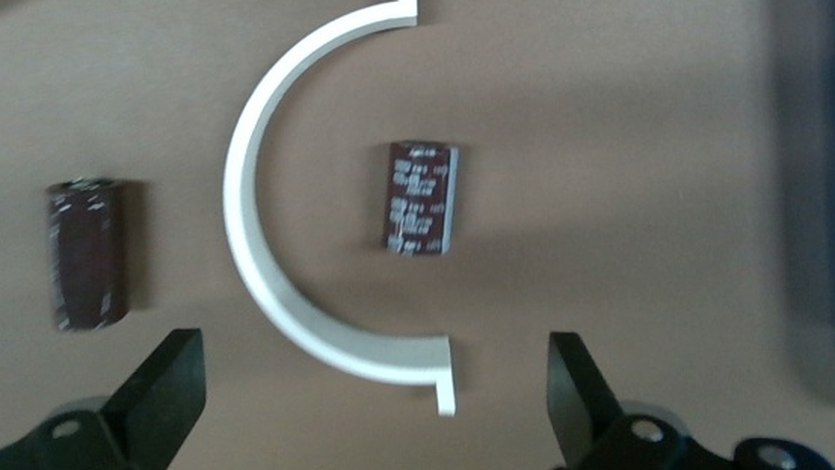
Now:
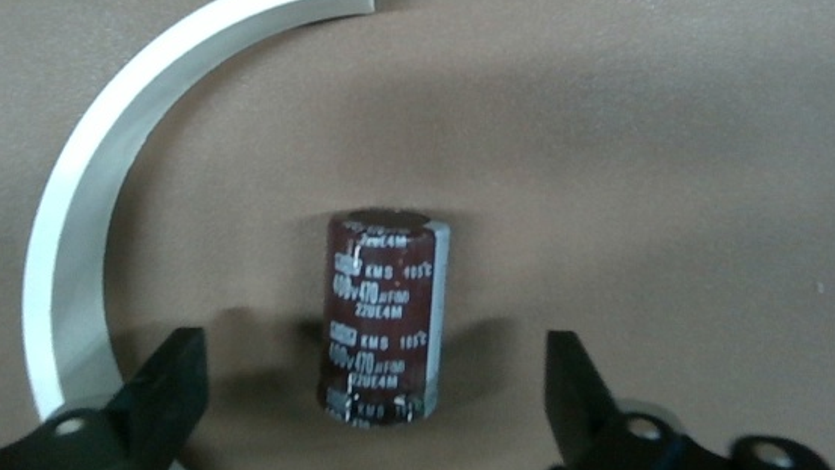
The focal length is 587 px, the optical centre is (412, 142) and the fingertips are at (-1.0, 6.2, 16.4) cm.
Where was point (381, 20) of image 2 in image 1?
[420, 30]
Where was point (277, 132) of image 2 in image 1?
[358, 94]
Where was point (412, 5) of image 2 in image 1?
[439, 21]
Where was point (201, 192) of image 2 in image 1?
[312, 129]
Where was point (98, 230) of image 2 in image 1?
[256, 148]
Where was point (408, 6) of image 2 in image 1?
[436, 22]
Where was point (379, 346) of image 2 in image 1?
[418, 210]
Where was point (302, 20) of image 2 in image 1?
[375, 30]
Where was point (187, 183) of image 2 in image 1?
[305, 123]
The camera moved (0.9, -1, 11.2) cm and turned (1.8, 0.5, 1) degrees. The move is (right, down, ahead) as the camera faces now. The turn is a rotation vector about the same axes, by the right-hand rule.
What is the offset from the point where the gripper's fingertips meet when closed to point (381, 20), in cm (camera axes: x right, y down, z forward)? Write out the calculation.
In image 1: (420, 30)
Lens distortion: small
Corrected for the turn = (420, 30) rotated by (-1.8, -0.5, -1) degrees = (413, 49)
Shift in x = 413 - 381 = 32 px
Pixels from centre = 413 - 412 = 1 px
Depth = (focal length * move right - pixels from centre * move ahead) / shift = (587 * 0.9 - 1 * 11.2) / 32 = (528.3 - 11.2) / 32 = 517.1 / 32 = 16.2 cm
Right of the camera = (x - centre x) * depth / focal length = (381 - 412) * 16.2 / 587 = -0.9 cm
Down from the camera = (y - centre y) * depth / focal length = (20 - 142) * 16.2 / 587 = -3.4 cm
From the fingertips = (right, down, depth) - fingertips = (-0.9, -3.4, 16.2) - (-1.0, 6.2, 16.4) = (0.1, -9.6, -0.2) cm
If I closed now, would that point be between the fingertips? no
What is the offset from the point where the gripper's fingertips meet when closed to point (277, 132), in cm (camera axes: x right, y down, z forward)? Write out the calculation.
In image 1: (358, 94)
Lens distortion: small
Corrected for the turn = (358, 94) rotated by (-1.8, -0.5, -1) degrees = (352, 113)
Shift in x = 352 - 277 = 75 px
Pixels from centre = 352 - 412 = -60 px
Depth = (focal length * move right - pixels from centre * move ahead) / shift = (587 * 0.9 - (-60) * 11.2) / 75 = (528.3 - (-672)) / 75 = 1200.3 / 75 = 16.0 cm
Right of the camera = (x - centre x) * depth / focal length = (277 - 412) * 16.0 / 587 = -3.7 cm
Down from the camera = (y - centre y) * depth / focal length = (132 - 142) * 16.0 / 587 = -0.3 cm
From the fingertips = (right, down, depth) - fingertips = (-3.7, -0.3, 16.0) - (-1.0, 6.2, 16.4) = (-2.7, -6.5, -0.4) cm
If I closed now, would that point be between the fingertips? no
